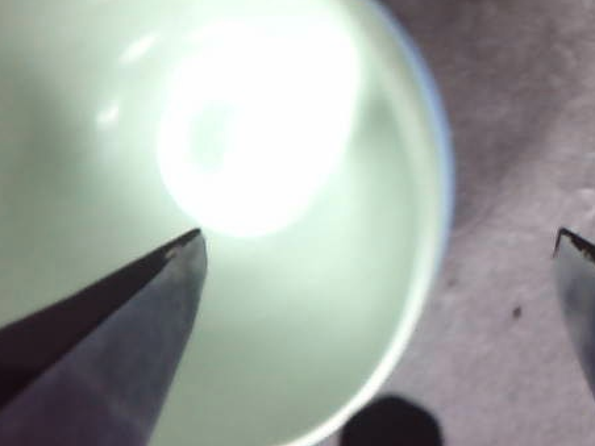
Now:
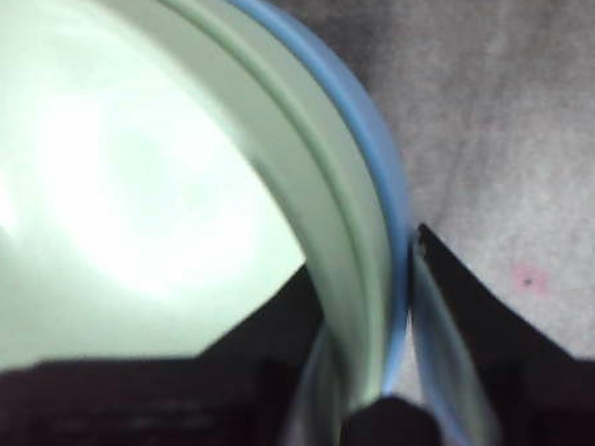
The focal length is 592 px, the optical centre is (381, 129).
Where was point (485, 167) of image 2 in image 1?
out of view
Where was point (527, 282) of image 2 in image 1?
out of view
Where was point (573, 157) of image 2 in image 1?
out of view
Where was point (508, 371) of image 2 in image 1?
on the gripper
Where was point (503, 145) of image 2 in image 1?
out of view
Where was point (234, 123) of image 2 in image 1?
moved
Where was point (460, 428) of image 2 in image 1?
on the gripper
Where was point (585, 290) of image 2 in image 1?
out of view
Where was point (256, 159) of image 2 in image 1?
moved
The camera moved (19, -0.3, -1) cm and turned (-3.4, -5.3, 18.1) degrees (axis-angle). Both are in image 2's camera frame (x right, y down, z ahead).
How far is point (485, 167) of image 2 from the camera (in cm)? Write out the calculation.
Match in image 1: out of view, so can't triangulate
Depth by eye ≈ 16.9 cm
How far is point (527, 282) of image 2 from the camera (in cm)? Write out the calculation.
Match in image 1: out of view, so can't triangulate
Depth by eye ≈ 17.3 cm
